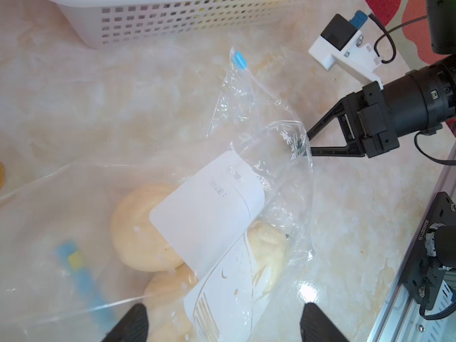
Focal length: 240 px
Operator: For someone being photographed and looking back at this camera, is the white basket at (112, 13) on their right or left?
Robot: right
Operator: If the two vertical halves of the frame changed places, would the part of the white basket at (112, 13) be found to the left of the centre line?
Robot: no
